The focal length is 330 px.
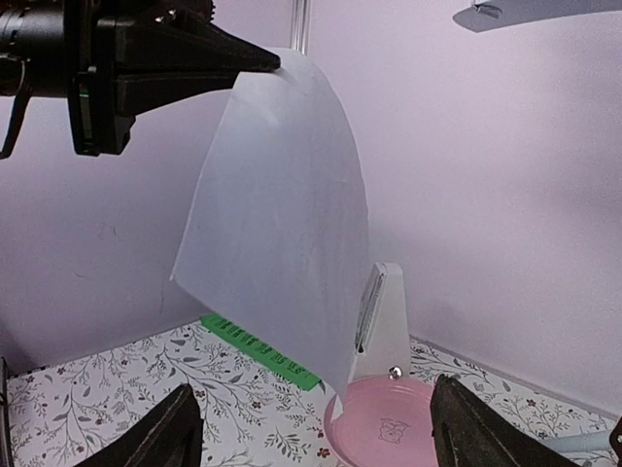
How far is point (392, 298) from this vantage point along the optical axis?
18.11 inches

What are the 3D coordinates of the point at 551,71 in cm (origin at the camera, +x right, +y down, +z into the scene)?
(38.3, -25.6, 39.2)

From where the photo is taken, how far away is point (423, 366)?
0.542 metres

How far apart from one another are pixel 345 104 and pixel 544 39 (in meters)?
0.438

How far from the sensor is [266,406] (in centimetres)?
44.1

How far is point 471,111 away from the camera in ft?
1.666

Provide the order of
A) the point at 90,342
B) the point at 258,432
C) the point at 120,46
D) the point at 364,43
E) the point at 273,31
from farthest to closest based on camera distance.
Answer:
the point at 273,31 > the point at 364,43 > the point at 90,342 > the point at 258,432 > the point at 120,46

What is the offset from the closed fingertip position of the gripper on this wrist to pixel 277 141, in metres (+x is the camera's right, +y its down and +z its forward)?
(-0.017, -0.092, 0.048)

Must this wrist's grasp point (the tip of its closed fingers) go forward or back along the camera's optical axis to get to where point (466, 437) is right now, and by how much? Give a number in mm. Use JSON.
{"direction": "back", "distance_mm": 34}

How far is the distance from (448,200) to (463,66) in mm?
248

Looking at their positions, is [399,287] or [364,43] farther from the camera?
[364,43]

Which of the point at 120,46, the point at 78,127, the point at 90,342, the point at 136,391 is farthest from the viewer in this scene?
the point at 90,342

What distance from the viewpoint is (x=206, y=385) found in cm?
46.9

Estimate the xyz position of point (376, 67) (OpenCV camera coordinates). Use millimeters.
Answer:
(133, -339, 621)

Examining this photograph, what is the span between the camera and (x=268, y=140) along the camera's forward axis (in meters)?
0.140

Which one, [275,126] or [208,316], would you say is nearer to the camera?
[275,126]

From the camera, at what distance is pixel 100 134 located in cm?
13.3

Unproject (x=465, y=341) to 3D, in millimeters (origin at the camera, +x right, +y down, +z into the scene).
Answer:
(300, 217, 582)

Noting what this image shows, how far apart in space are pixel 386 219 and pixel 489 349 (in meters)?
0.338

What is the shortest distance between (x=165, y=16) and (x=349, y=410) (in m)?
0.488

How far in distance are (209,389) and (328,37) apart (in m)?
0.766

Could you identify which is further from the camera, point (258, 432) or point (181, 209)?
point (181, 209)

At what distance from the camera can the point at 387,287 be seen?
457mm

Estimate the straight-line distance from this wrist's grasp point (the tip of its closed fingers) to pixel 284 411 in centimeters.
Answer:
40.2

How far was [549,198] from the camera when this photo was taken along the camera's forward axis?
1.443 ft

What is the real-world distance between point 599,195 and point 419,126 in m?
0.348

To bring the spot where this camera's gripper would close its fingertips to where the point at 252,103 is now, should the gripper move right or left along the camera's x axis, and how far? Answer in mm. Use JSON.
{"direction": "left", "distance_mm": 29}
